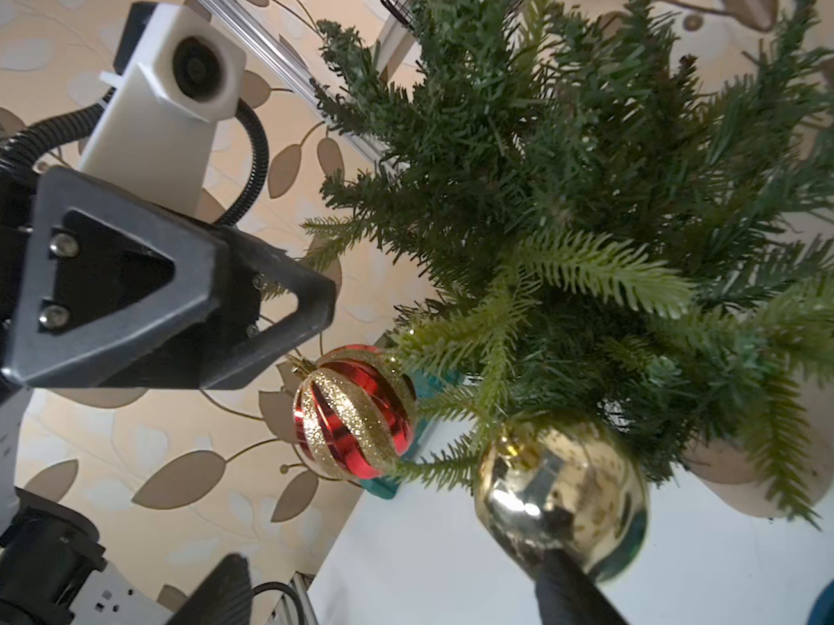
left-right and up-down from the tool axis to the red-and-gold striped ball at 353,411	left: 1.7 cm, down: 4.9 cm
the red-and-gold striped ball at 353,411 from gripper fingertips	13.6 cm
